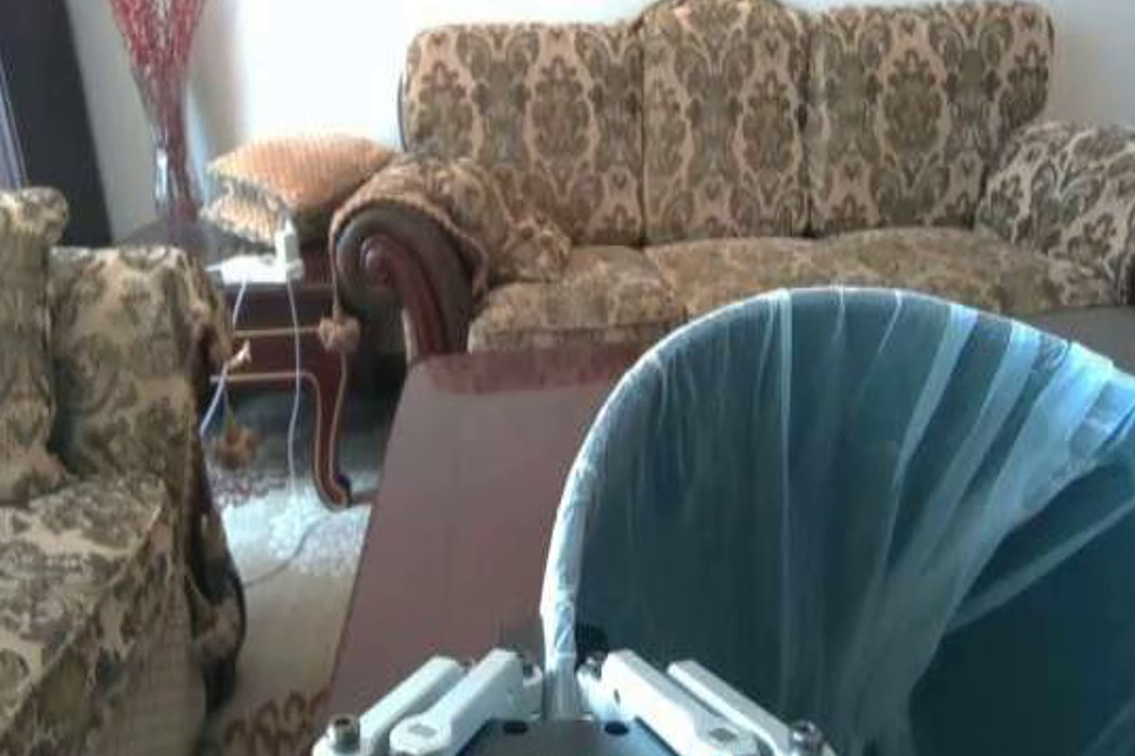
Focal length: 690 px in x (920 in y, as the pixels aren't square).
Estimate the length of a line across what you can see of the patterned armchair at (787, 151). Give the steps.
True size ≈ 211.2 cm
Opposite edges: (369, 183), (1105, 127)
Size in the image = sqrt((1105 - 369)^2 + (183 - 127)^2) = 738 px
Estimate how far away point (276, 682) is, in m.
1.469
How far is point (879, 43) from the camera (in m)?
2.178
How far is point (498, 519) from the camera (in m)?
0.850
